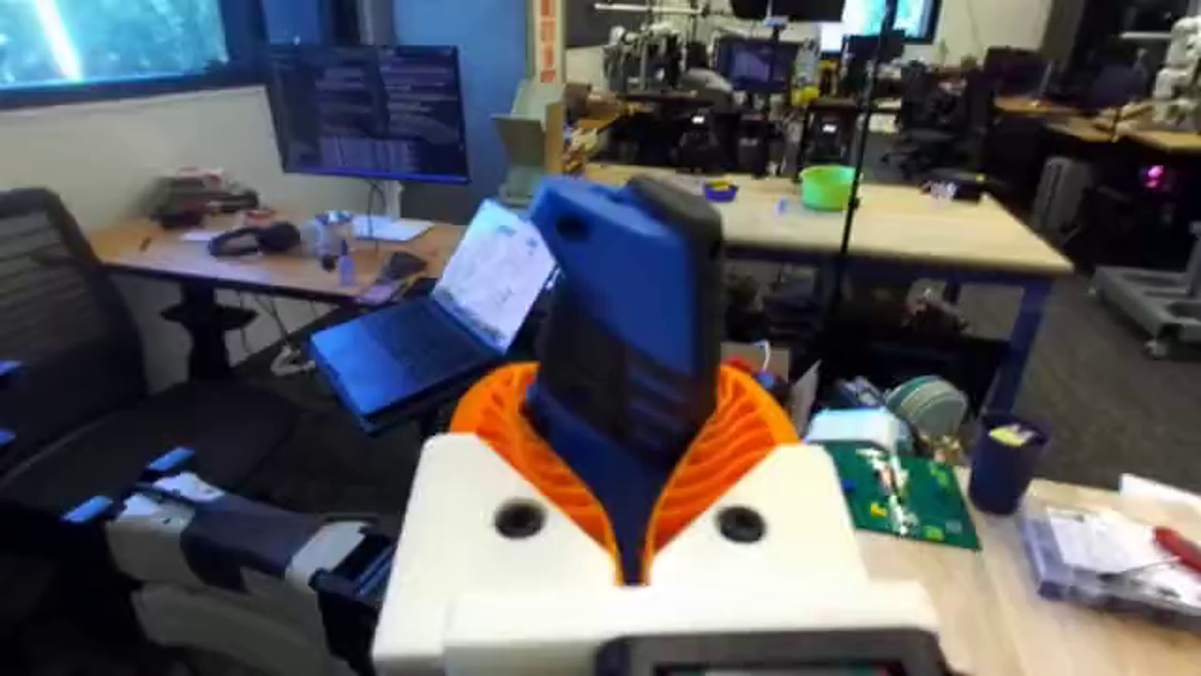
Prompt: how wide the monitor is?
Response: 0.37m.

Prompt: What's the camera's distance to the open laptop?
Response: 1.26m.

Prompt: How far is the monitor at x=370, y=109 located from the open laptop at x=453, y=310?
Response: 1.00m.

Prompt: Let me know the depth of the dark office chair.
Response: 1.61m.

